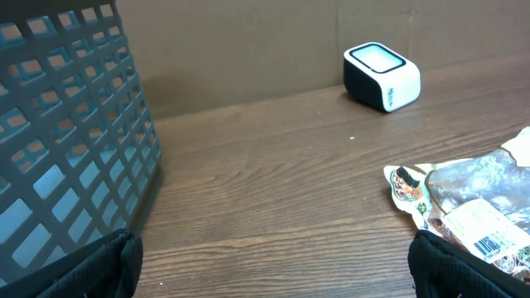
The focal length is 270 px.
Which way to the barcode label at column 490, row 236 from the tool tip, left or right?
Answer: Right, no doubt.
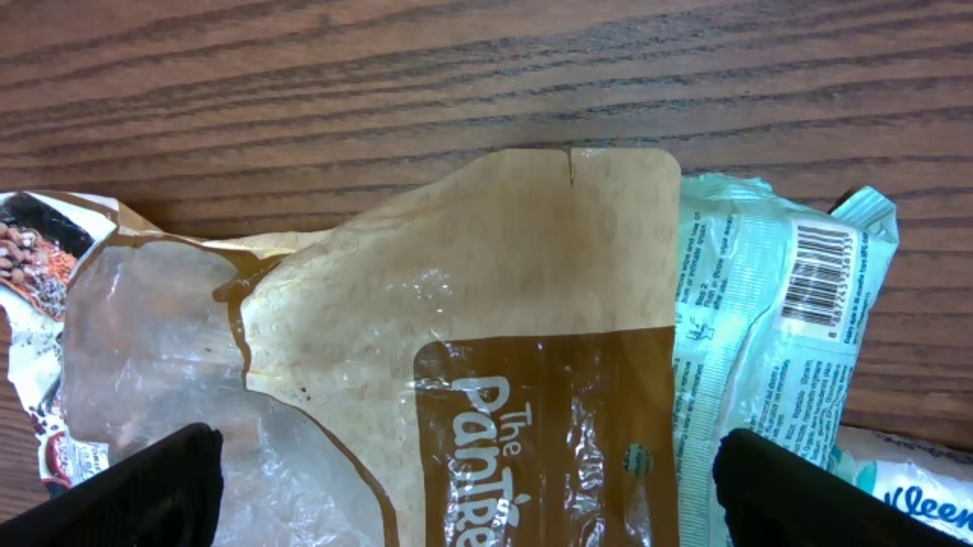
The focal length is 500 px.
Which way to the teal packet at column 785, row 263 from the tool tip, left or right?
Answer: Right, no doubt.
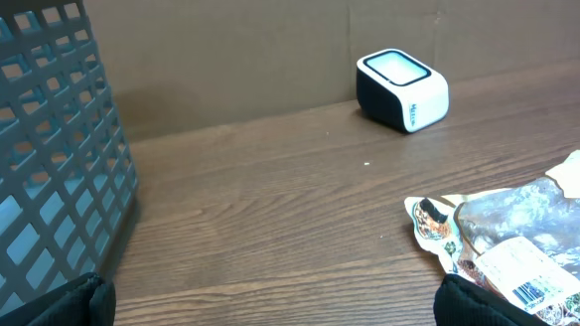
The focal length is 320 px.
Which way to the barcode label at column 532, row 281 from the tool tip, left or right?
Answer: Right, no doubt.
